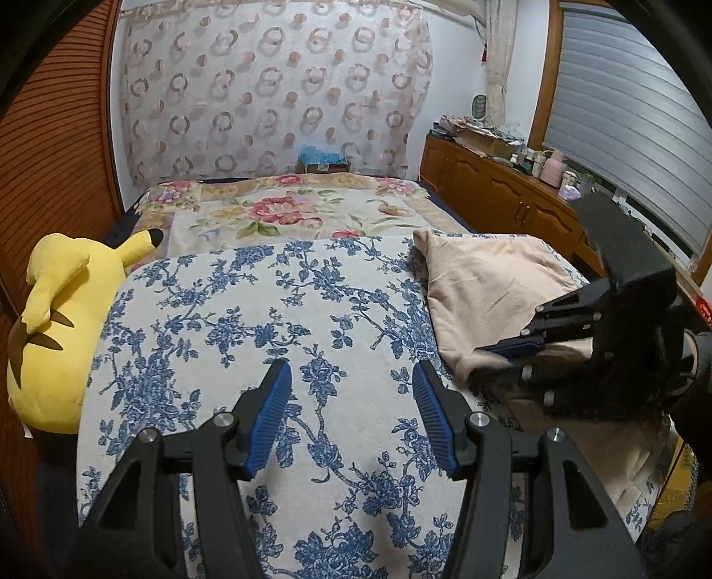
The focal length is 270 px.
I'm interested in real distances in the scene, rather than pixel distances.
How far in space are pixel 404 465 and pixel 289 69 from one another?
2.059 m

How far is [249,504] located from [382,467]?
0.082 m

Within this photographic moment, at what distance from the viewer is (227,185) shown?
1.111 metres

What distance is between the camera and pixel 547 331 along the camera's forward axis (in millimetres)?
168

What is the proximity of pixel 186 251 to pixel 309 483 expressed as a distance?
0.763 m

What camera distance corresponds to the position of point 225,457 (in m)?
0.060

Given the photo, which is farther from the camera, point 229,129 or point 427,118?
point 427,118

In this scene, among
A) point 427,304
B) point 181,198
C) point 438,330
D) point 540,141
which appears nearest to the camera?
point 438,330

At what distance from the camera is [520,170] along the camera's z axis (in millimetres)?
1398

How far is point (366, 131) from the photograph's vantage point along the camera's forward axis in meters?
1.771

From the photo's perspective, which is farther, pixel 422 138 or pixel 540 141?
pixel 422 138

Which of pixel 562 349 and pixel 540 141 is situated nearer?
pixel 562 349

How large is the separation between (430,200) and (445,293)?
1207mm

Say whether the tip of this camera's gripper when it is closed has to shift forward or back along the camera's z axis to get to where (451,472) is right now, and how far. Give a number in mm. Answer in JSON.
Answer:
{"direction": "back", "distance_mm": 68}

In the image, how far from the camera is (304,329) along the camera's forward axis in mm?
216

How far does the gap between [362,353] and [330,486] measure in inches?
4.01

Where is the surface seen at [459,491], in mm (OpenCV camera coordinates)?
(66, 120, 128)

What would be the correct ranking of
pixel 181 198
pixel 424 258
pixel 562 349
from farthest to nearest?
pixel 181 198
pixel 424 258
pixel 562 349

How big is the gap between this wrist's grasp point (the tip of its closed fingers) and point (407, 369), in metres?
0.081

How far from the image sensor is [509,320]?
8.64 inches

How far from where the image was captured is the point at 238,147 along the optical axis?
5.201 feet

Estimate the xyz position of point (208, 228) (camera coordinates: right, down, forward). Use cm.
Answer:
(-49.8, -23.5, 83.3)

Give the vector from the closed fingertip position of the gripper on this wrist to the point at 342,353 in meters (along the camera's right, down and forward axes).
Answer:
(-0.008, 0.008, 0.073)

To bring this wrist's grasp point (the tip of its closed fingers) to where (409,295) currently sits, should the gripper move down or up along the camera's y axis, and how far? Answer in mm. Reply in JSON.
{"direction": "up", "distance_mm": 36}

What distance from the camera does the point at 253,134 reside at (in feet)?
5.133

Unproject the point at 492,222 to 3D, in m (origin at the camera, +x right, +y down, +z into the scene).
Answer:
(0.866, -0.457, 1.512)

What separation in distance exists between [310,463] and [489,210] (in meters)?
1.752
